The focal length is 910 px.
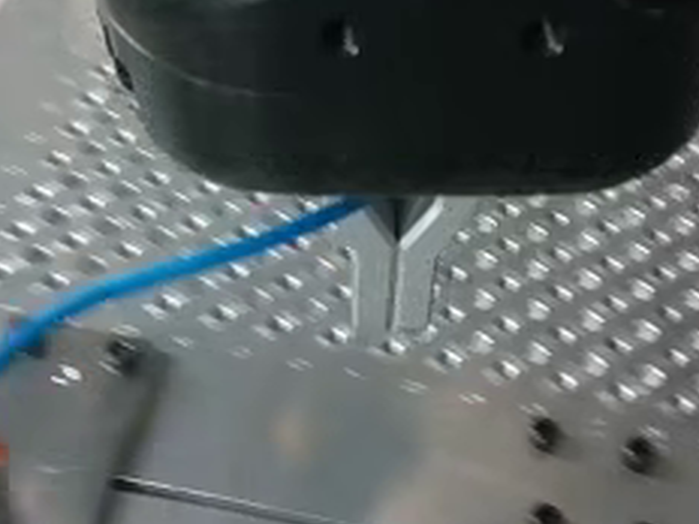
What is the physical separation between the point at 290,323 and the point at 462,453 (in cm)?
7.4

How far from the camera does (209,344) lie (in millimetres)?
311

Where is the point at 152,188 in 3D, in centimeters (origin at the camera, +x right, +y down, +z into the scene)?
(-7.7, -2.9, 35.6)

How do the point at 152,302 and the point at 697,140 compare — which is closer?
the point at 152,302

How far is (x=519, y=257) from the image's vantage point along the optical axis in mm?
356

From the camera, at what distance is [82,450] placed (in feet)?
0.900

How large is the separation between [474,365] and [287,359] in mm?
65

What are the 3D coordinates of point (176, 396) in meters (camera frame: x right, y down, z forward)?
(-0.056, 0.043, 0.295)

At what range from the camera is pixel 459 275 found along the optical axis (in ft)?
1.139

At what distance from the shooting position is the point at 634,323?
0.341 m

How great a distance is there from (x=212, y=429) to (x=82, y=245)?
0.091 meters

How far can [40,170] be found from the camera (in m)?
0.356

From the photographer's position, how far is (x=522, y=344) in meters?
0.328

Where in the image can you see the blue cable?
(170,272)

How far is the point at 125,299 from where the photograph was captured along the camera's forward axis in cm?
31.7

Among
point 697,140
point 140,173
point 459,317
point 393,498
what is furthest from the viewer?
point 697,140

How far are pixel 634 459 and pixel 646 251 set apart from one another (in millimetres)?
100

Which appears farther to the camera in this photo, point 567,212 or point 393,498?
point 567,212
